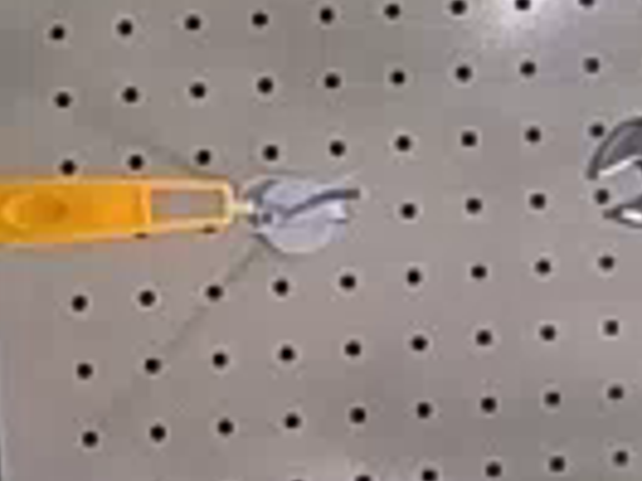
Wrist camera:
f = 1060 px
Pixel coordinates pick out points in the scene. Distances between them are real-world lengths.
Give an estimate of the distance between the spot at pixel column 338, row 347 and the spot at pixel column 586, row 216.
12.3cm
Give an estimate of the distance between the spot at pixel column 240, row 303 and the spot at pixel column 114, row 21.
13.2cm
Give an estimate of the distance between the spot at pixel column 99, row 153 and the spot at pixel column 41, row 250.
4.8cm
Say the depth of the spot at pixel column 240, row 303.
45.0cm
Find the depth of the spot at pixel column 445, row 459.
45.6cm
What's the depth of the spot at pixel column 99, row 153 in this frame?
44.8cm
